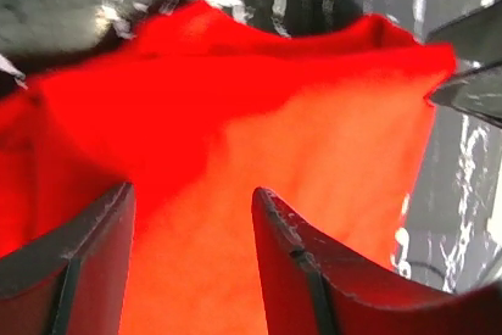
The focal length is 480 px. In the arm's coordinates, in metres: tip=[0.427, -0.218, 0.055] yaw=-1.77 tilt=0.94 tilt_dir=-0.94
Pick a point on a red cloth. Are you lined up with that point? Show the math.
Red cloth: at (210, 110)
Spot straight below the gripper: (166, 190)
Error right in the picture ≈ 0.015 m
Error up in the picture ≈ 0.026 m
Picture right, in the arm's axes = (cos(yaw), sin(yaw)) = (cos(-1.77), sin(-1.77)) = (-0.198, -0.980)
Picture up, in the arm's axes = (-sin(yaw), cos(yaw)) = (0.980, -0.198)
Move = error right · picture right + error up · picture up = 0.015 · (-0.198, -0.980) + 0.026 · (0.980, -0.198) = (0.023, -0.020) m
New position = tip + move = (0.427, -0.218) + (0.023, -0.020) = (0.450, -0.238) m
Distance to move = √(0.023² + (-0.020)²) = 0.030 m
Lined up (within 0.02 m)? 0.030 ≥ 0.02, so no
